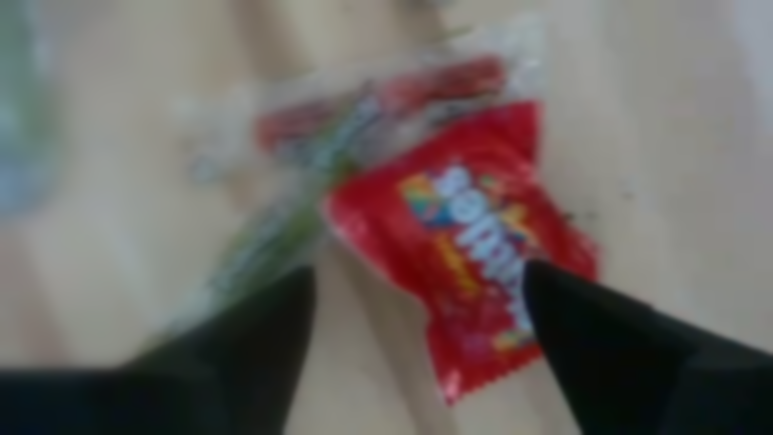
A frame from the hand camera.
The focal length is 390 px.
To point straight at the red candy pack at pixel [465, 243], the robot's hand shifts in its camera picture up.
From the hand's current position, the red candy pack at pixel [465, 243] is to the right.
